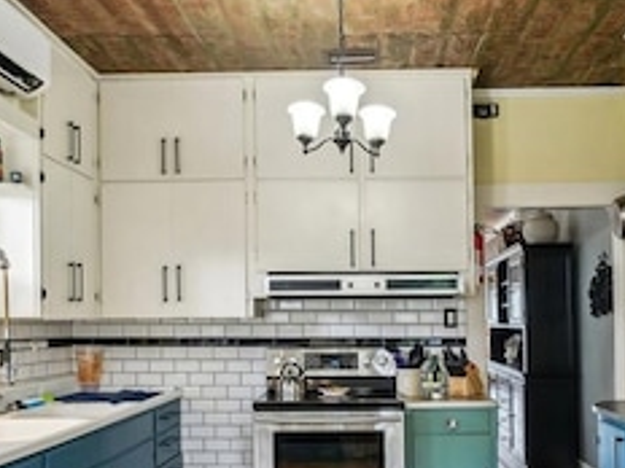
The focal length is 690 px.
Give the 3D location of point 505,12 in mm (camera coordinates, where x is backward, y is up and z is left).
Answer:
(-3301, 1004, -910)

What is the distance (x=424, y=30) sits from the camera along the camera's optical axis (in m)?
3.54

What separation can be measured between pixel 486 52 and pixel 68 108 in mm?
2194

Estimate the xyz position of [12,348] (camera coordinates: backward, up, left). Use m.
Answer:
(-3.48, -0.58, 1.45)

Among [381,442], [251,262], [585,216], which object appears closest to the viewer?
[381,442]

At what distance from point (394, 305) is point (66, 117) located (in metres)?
2.04

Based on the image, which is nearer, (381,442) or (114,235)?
(381,442)

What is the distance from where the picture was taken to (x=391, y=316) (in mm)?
4124

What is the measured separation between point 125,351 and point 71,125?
1350mm

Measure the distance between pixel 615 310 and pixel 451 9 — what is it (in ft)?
7.25

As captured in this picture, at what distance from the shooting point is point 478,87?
14.2ft

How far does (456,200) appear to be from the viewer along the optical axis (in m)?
3.91

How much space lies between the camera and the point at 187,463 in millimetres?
4121

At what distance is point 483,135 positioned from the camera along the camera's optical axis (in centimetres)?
432

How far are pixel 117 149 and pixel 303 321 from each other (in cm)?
145

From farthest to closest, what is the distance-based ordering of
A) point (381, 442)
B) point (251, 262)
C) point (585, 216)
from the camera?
point (585, 216)
point (251, 262)
point (381, 442)

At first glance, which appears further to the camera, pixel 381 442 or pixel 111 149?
pixel 111 149

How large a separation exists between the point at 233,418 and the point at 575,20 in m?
2.86

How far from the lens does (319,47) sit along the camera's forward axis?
12.4 ft

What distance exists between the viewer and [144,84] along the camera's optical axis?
13.8 feet

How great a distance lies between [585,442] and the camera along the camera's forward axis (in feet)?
16.5

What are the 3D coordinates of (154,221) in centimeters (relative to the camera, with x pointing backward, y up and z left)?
(-410, 4, 88)
